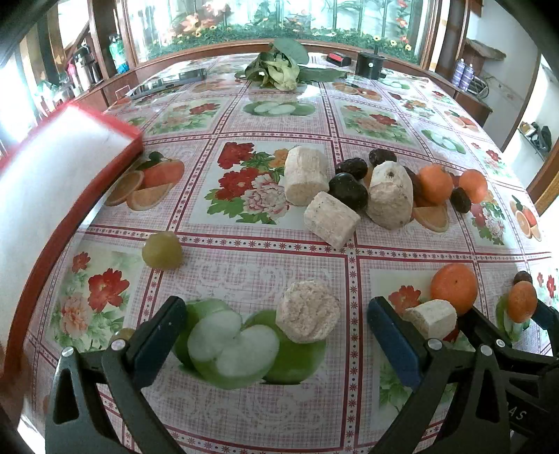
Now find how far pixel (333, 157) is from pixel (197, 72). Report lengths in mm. That's roughly 370 millimetres.
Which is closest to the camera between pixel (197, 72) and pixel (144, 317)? Pixel (144, 317) is nearer.
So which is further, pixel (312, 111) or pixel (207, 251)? Pixel (312, 111), it's more distant.
